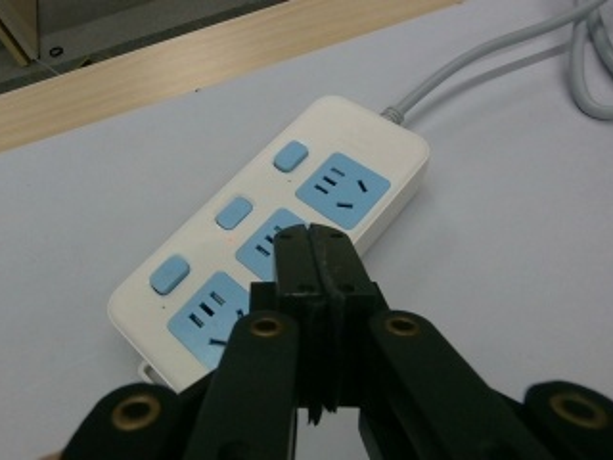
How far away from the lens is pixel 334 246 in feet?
0.345

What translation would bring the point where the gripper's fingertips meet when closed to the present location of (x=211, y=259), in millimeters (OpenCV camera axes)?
(-44, 6, 73)

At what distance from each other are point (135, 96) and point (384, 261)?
236 millimetres

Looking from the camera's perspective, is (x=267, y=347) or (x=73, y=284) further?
(x=73, y=284)

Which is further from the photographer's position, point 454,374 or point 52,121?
point 52,121

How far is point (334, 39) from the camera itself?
33.8cm

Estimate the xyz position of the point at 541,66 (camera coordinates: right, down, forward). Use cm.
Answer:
(15.0, -10.5, 27.8)

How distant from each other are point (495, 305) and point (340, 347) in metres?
0.148

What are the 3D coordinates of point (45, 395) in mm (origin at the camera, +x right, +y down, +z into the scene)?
(-124, 79, 187)

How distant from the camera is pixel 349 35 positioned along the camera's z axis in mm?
338

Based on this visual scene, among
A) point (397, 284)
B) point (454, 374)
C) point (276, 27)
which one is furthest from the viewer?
point (276, 27)

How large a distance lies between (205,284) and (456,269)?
123 mm

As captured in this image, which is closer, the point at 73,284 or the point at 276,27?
the point at 73,284

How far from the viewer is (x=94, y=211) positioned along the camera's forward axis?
239 mm

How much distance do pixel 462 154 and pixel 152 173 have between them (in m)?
0.186

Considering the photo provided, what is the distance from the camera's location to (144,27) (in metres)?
1.423

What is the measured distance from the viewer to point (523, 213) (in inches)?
8.90

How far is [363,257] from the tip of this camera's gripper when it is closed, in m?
0.106

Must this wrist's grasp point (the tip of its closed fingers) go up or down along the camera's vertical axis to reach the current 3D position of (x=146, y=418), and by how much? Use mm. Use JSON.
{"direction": "down", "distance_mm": 18}

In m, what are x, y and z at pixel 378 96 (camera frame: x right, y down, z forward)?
(0.046, -0.086, 0.273)

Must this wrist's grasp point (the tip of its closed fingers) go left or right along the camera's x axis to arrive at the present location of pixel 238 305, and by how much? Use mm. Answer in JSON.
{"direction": "left", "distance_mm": 30}

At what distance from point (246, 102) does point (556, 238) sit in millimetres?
198

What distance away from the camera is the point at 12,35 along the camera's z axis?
4.182ft

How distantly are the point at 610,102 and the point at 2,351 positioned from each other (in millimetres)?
365

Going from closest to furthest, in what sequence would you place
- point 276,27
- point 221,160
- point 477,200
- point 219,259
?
point 219,259 → point 477,200 → point 221,160 → point 276,27

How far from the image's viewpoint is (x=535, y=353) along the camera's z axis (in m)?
0.191

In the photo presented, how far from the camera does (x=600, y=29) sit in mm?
274
